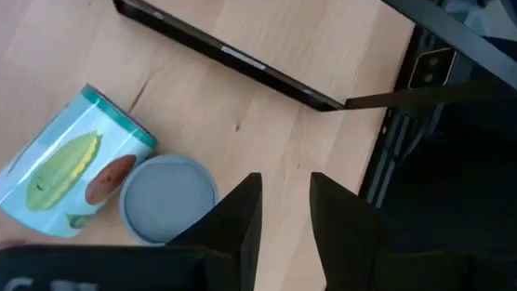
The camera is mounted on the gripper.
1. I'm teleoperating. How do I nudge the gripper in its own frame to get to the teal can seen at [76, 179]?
11.9 cm to the left, 3.4 cm down, 6.3 cm forward
